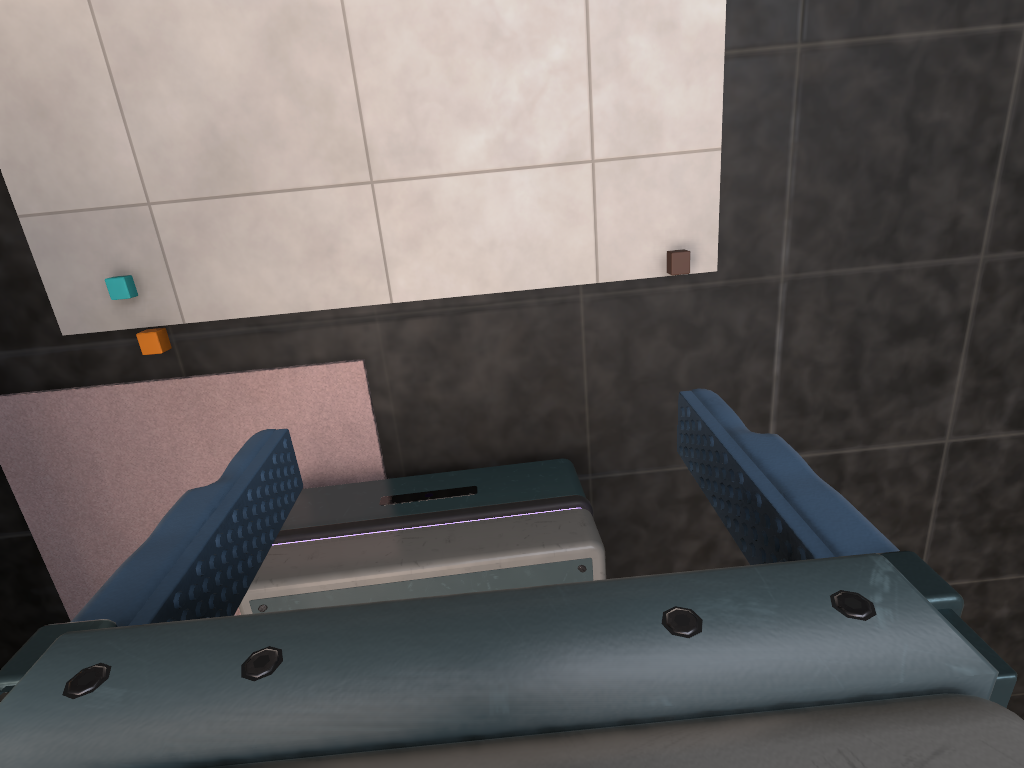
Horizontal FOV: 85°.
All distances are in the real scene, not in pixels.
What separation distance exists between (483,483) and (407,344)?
0.24 m

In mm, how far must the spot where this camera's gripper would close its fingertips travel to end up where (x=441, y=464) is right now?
758

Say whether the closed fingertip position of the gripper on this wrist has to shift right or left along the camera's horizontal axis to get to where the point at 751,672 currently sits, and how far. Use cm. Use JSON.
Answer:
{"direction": "right", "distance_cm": 3.3}

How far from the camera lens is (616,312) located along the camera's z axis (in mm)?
833

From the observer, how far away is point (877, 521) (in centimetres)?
97.8

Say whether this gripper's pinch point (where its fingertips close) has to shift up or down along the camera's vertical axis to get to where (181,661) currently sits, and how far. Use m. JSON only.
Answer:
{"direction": "down", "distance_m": 0.018}

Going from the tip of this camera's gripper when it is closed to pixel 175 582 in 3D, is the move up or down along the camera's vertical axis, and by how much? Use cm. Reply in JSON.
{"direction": "down", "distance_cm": 2.0}

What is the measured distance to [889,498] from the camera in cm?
96.3

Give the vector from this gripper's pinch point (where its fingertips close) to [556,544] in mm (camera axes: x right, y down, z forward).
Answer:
(60, 176, 506)

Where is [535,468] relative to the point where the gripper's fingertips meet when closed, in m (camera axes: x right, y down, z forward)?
(0.043, 0.112, 0.686)

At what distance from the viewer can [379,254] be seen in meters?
0.78

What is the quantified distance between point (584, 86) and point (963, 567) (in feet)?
3.50

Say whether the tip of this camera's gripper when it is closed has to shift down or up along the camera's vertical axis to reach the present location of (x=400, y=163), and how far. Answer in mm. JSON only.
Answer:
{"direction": "up", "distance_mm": 311}

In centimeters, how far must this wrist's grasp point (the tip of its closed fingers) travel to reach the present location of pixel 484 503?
62.4

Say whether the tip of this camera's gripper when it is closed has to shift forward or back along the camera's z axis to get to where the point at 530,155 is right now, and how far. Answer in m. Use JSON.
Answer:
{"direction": "forward", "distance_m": 0.586}

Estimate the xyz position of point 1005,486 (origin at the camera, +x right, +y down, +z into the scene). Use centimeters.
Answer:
(85.3, 17.7, 96.5)

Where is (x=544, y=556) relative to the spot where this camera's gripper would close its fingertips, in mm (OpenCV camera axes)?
(46, 189, 500)

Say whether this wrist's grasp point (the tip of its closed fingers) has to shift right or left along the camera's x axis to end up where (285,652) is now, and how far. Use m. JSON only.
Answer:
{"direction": "left", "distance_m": 0.020}

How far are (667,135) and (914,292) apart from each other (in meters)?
0.45

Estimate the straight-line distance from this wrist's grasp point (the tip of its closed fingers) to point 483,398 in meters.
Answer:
0.71
